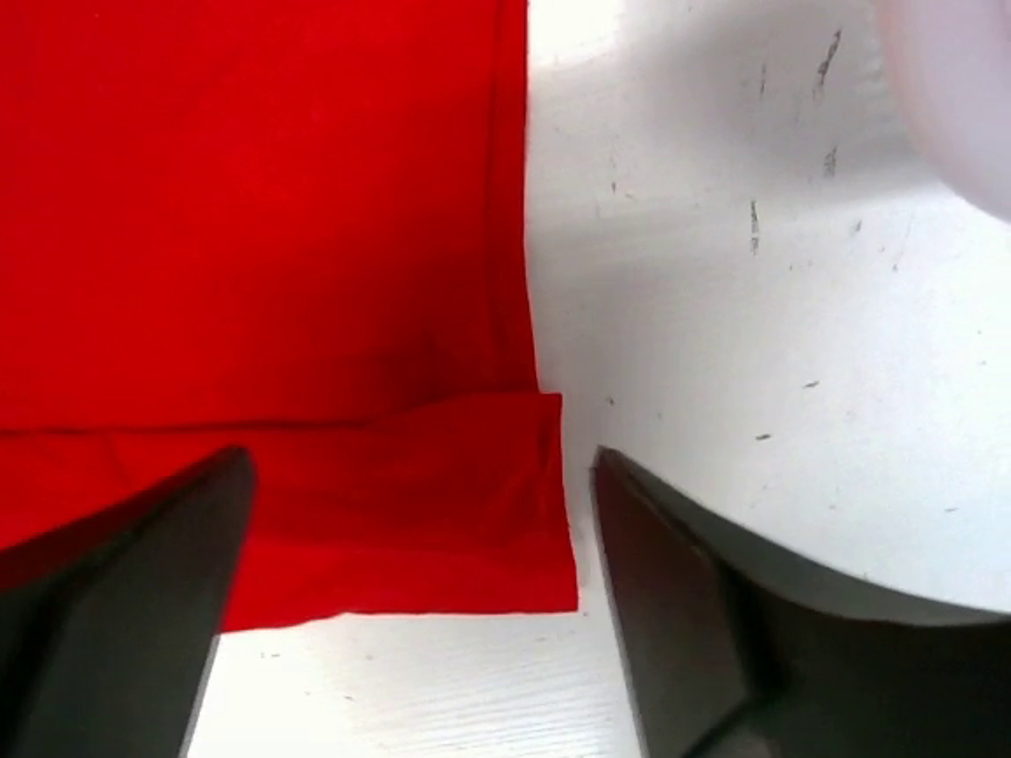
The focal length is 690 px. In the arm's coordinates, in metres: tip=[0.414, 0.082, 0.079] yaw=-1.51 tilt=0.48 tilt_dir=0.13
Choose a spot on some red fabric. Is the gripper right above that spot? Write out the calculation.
Red fabric: pixel (207, 195)
Spot straight below the gripper: (439, 355)
Error right in the image ~ -0.065 m
Error up in the image ~ 0.048 m
Image right, in the arm's axes = (cos(yaw), sin(yaw)) = (cos(-1.51), sin(-1.51)) = (0.061, -0.998)
Image up, in the arm's axes = (-sin(yaw), cos(yaw)) = (0.998, 0.061)
Move = error right * image right + error up * image up = -0.065 * (0.061, -0.998) + 0.048 * (0.998, 0.061) = (0.044, 0.068) m
New position = tip + move = (0.414, 0.082) + (0.044, 0.068) = (0.458, 0.150) m
Distance to move = sqrt(0.044**2 + 0.068**2) = 0.081 m
Lined up (within 0.02 m)? 0.081 >= 0.02, so no
